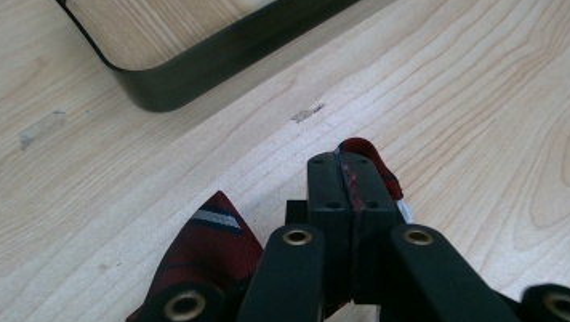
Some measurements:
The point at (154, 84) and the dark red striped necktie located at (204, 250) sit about 3 in from each other.
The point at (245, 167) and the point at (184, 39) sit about 3 in from each other.
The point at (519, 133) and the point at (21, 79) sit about 10 in from each other.
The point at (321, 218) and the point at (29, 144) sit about 6 in from each other.
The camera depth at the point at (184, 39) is 7 in.
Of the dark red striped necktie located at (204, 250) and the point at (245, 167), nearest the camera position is the dark red striped necktie located at (204, 250).
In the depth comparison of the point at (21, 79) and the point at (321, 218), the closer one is the point at (321, 218).
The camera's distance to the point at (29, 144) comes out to 6 in.
